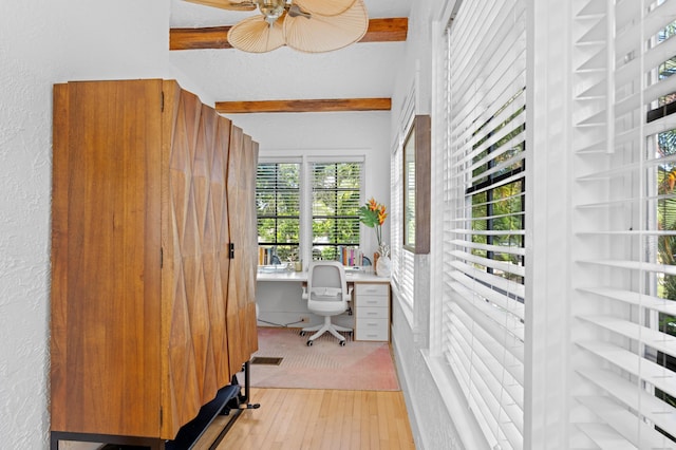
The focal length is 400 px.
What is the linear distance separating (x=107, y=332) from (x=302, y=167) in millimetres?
3796

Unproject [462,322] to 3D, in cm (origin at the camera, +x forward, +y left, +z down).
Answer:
(145, -45, 35)

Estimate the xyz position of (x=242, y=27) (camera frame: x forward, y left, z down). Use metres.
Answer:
(2.07, 0.49, -1.01)

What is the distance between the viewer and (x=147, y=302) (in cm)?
170

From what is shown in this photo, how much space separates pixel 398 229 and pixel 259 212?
83.5 inches

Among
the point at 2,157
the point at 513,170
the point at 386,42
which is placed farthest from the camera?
the point at 386,42

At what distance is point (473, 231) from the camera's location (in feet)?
4.19

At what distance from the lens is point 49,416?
1.70 metres

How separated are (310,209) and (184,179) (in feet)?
11.3

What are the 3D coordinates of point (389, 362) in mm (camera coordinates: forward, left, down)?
(3830, -489, 1315)

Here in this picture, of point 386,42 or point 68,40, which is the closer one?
point 68,40

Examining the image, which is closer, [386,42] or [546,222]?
[546,222]

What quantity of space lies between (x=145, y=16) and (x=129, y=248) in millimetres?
1554

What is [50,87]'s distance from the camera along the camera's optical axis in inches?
68.1

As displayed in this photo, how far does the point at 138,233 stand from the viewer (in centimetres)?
171

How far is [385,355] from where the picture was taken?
13.3 feet

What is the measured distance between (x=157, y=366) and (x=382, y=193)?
12.7ft

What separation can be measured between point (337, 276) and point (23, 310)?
3077 mm

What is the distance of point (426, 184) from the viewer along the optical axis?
1.90m

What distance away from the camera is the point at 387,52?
12.2ft

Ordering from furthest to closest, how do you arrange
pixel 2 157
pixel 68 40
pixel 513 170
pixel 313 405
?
1. pixel 313 405
2. pixel 68 40
3. pixel 2 157
4. pixel 513 170

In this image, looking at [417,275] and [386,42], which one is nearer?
[417,275]

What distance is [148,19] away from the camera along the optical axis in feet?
8.03
